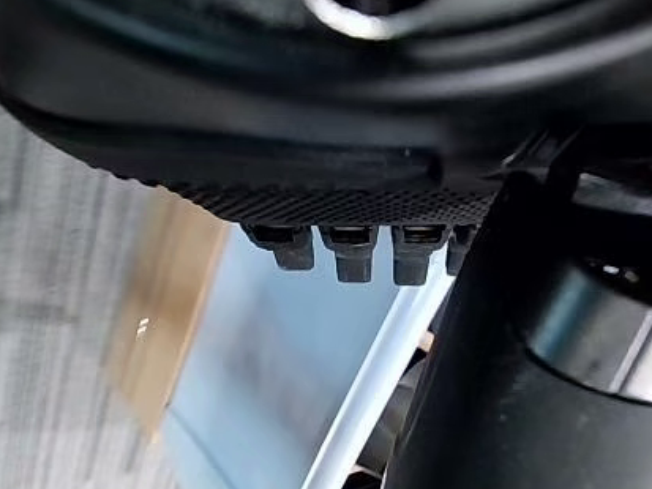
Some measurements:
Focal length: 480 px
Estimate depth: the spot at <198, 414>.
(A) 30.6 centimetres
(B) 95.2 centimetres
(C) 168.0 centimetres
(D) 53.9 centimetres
(D)
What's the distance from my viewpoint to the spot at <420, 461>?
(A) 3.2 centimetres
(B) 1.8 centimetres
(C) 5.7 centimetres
(C)
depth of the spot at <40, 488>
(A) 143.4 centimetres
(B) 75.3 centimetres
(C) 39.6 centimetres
(B)
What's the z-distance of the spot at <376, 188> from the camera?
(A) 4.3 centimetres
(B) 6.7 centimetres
(B)
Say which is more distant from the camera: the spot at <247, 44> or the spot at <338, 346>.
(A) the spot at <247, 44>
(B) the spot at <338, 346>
(B)
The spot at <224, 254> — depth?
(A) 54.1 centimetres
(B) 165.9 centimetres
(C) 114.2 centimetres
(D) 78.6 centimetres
(A)
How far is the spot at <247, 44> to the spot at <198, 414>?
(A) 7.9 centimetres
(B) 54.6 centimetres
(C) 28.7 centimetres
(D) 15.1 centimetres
(B)
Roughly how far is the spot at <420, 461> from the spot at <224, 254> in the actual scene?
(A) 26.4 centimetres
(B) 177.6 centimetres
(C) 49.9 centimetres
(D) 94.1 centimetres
(C)
